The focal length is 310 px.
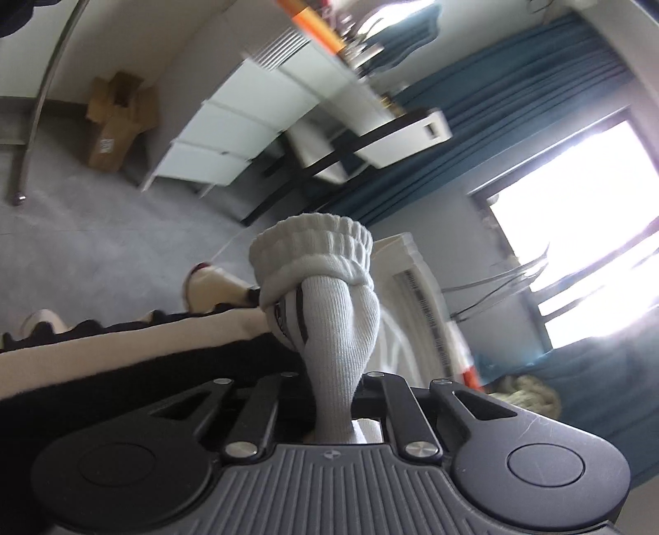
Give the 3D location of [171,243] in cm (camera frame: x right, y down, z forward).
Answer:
(-59.4, -16.8, 101.6)

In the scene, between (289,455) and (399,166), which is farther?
(399,166)

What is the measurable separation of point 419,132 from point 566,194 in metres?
1.18

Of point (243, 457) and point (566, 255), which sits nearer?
point (243, 457)

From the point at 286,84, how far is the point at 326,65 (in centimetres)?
14.0

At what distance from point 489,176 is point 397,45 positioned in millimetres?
904

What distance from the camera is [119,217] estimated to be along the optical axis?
2.840 ft

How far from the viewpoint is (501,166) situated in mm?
1516

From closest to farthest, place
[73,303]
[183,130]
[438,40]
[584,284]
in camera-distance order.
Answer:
[73,303], [183,130], [438,40], [584,284]

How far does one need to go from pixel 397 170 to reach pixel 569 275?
1256 millimetres

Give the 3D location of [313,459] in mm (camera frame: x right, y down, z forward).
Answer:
(-4, 37, 60)

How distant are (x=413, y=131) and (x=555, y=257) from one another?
4.134 feet

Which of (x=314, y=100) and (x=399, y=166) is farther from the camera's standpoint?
(x=399, y=166)

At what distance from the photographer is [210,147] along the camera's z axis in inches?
37.12

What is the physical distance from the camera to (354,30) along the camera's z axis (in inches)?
36.29

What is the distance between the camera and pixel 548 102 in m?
1.21

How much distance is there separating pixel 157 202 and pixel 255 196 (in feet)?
1.96

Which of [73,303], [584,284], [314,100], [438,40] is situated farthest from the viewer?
[584,284]

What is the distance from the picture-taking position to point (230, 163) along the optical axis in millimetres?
1083

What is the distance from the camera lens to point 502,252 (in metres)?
1.61

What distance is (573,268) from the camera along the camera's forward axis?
1.50 metres

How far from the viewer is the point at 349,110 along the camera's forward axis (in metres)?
1.05

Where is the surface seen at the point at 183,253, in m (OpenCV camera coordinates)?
(-0.553, -0.132, 1.046)
